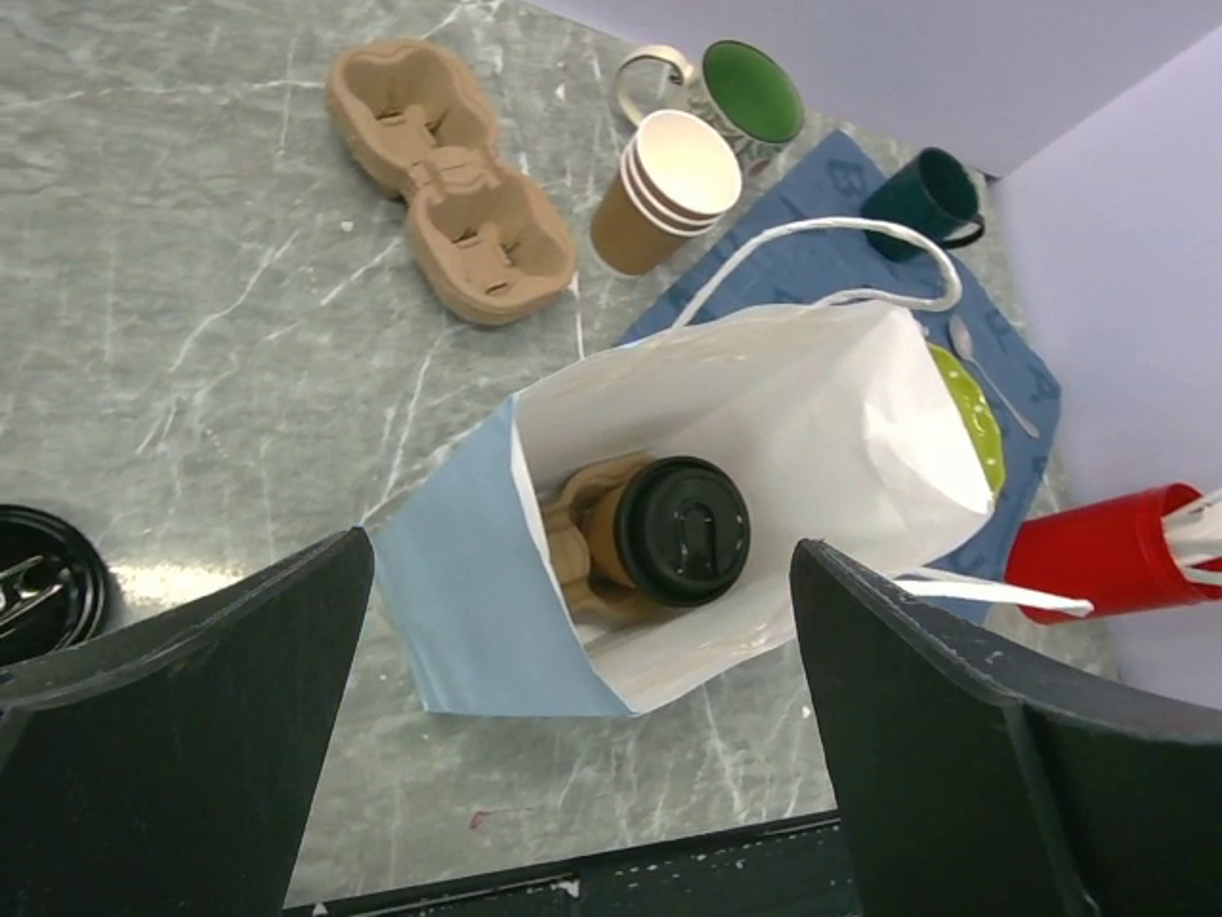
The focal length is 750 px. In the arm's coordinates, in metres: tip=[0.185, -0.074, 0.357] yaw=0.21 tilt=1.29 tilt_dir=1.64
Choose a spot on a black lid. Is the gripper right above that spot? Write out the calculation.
Black lid: at (680, 516)
Where the gripper would land: (325, 683)
Offset right in the picture ≈ 0.163 m
Offset up in the picture ≈ 0.092 m
Picture right, in the arm's axes = (cos(yaw), sin(yaw)) = (cos(0.21), sin(0.21)) = (0.978, 0.208)
Picture up, in the arm's axes = (-sin(yaw), cos(yaw)) = (-0.208, 0.978)
Move = offset right * picture right + offset up * picture up = 0.163 * (0.978, 0.208) + 0.092 * (-0.208, 0.978) = (0.140, 0.124) m
Target = tip + move = (0.185, -0.074) + (0.140, 0.124) = (0.325, 0.050) m
Length of the move = sqrt(0.140^2 + 0.124^2) = 0.187 m
Lined up (within 0.02 m)? 0.187 >= 0.02, so no
